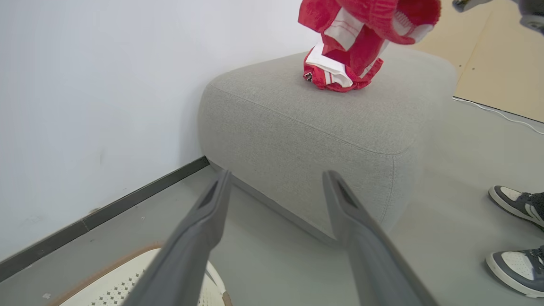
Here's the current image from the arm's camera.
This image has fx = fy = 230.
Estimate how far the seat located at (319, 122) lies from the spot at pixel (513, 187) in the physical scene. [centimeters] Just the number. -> 94.3
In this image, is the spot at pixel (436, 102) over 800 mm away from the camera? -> no
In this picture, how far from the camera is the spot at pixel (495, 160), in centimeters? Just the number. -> 96.7
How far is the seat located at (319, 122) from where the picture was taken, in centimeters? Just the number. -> 43.2
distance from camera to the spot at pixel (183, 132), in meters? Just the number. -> 0.684
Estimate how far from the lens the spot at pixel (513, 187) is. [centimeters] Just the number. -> 82.1
